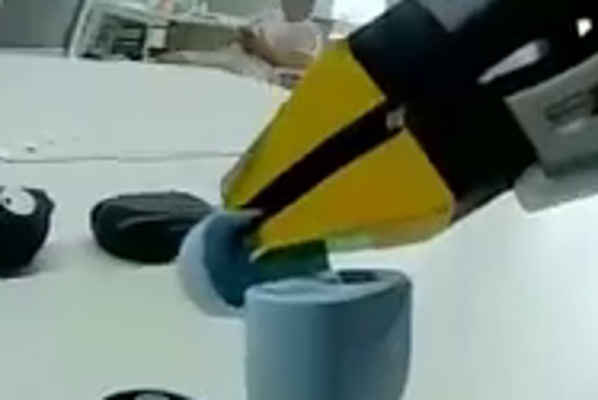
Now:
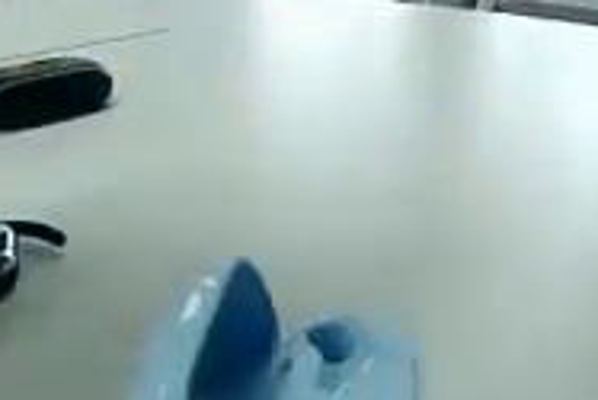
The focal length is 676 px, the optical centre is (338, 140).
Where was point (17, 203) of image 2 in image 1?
[157, 360]
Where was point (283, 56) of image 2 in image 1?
hidden
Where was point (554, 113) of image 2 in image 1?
out of view
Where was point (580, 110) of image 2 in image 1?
out of view
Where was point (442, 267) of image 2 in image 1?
out of view
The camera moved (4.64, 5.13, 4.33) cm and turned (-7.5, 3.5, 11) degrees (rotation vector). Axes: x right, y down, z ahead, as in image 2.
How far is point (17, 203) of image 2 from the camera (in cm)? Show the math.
Match in image 1: (157, 360)
Lens distortion: too large to triangulate
Depth by eye ≈ 24.9 cm
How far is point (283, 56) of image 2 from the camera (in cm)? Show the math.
Match in image 1: hidden, so can't triangulate
Depth by eye ≈ 54.8 cm
